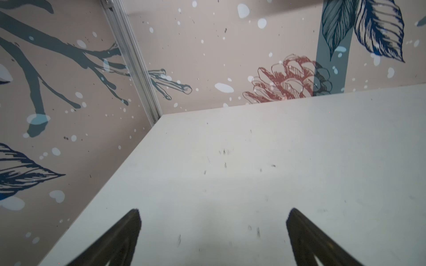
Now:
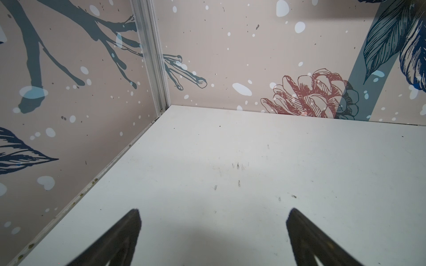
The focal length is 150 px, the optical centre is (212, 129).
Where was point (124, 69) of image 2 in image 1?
[114, 89]
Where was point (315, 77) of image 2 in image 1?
[286, 63]
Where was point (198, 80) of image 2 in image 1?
[183, 87]
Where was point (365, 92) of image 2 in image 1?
[333, 67]
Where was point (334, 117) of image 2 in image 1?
[311, 96]
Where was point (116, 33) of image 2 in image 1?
[103, 59]
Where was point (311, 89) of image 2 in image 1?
[285, 75]
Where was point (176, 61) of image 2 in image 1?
[160, 74]
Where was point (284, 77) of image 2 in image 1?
[259, 69]
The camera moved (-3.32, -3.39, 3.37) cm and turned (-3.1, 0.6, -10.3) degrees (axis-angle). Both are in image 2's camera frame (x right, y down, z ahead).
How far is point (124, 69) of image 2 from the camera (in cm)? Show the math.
Same point in image 1: (114, 89)
Lens distortion: small
Corrected for the turn = (114, 89) rotated by (3.1, -0.6, 10.3) degrees = (120, 62)
Shift in y = 62 - 69 = -7 px, too small to triangulate
Depth by eye ≈ 37.8 cm
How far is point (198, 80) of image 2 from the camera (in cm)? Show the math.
Same point in image 1: (183, 87)
Lens distortion: small
Corrected for the turn = (183, 87) rotated by (3.1, -0.6, 10.3) degrees = (190, 73)
Shift in x = 190 - 198 = -8 px, too small to triangulate
Depth by eye ≈ 48.3 cm
